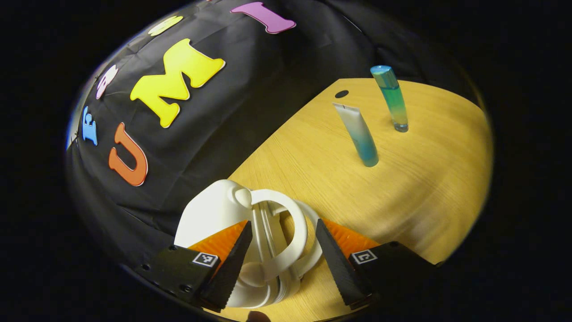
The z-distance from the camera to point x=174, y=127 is 0.388m.
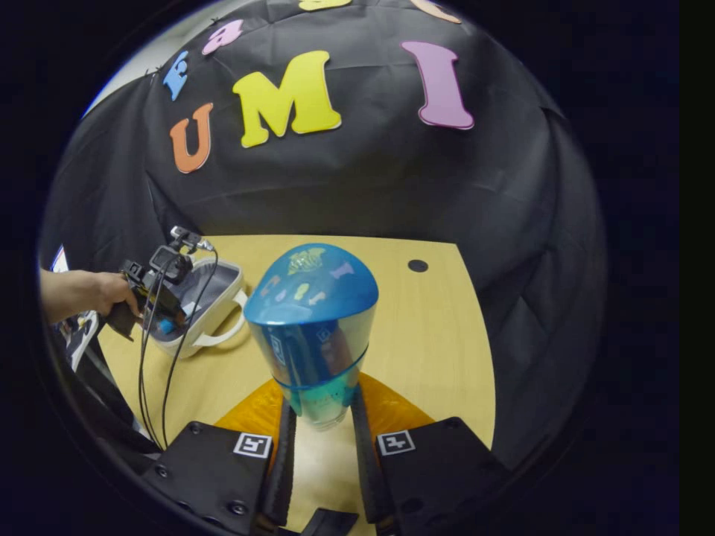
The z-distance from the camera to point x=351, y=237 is 0.785m.
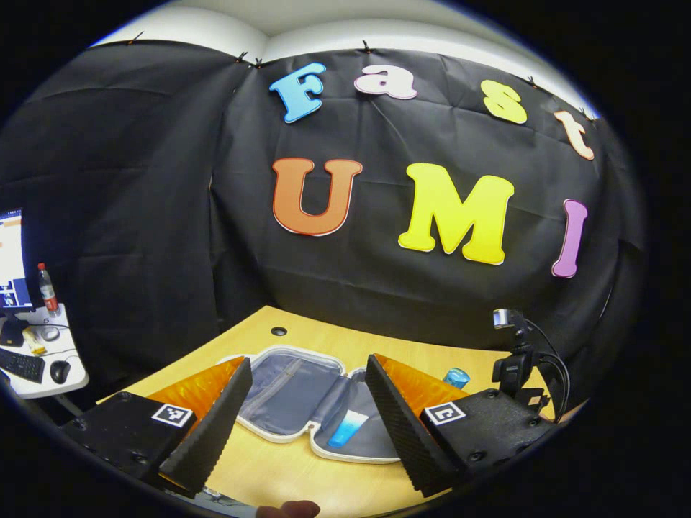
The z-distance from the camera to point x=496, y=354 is 0.612m.
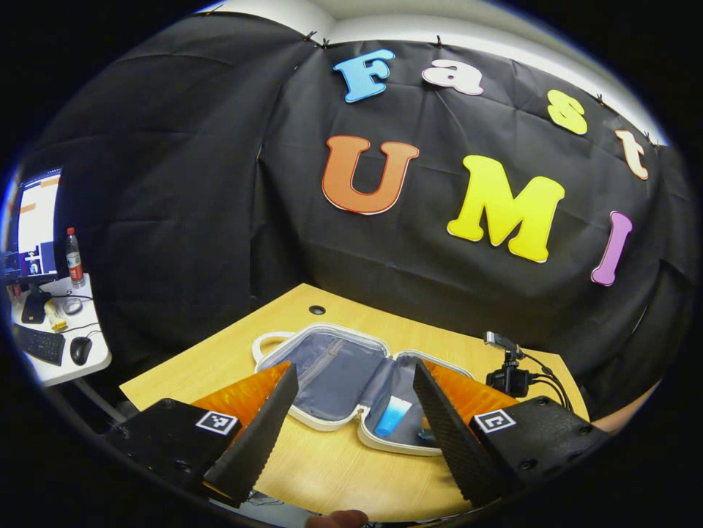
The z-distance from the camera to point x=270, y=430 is 0.077m.
